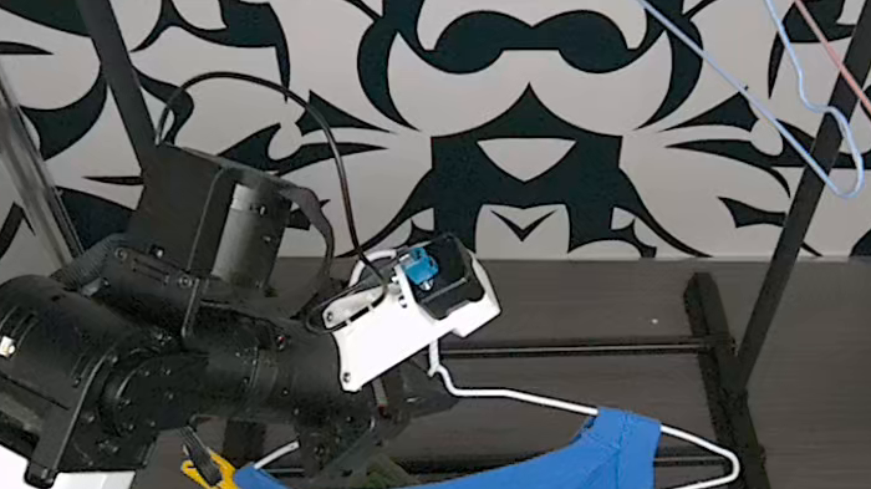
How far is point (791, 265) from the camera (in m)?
0.895
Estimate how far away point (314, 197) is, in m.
0.456
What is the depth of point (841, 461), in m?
1.033
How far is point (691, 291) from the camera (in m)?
1.186
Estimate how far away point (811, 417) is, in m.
1.052
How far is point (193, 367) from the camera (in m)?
0.409
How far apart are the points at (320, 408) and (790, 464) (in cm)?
67.7
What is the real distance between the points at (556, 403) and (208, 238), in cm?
25.1
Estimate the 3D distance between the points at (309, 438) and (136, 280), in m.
0.140
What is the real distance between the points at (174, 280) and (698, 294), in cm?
85.5
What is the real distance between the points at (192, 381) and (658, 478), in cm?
32.7
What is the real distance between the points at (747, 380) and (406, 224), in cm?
47.7
